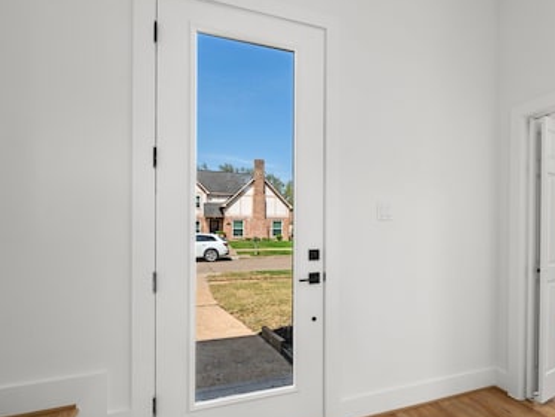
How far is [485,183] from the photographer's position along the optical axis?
2644mm

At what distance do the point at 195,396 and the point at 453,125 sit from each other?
8.08ft

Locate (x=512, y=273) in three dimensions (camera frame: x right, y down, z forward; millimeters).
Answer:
(1787, 490, 2468)

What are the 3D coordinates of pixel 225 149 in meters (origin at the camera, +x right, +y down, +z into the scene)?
(-0.26, -0.33, 2.25)

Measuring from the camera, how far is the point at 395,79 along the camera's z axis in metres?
2.49

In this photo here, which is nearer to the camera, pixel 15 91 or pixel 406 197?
pixel 15 91

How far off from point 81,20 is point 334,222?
164 cm

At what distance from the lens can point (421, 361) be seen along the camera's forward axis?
245 cm

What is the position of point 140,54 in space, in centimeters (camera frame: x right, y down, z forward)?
(-65, -78, 214)

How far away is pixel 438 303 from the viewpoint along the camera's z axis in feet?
8.22

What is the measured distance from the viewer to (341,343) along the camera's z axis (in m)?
2.31

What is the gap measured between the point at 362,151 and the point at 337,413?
1696 mm

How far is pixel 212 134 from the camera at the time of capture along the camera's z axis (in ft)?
7.31

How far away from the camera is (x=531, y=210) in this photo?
239cm

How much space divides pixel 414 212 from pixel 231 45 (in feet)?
5.13

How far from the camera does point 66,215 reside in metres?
2.05

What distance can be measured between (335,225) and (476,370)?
1647 millimetres

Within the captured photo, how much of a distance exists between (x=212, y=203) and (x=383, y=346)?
57.1 inches

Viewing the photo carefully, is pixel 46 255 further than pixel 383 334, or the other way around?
pixel 383 334

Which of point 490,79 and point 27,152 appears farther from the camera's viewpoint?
point 490,79

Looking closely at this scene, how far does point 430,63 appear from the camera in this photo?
2558mm
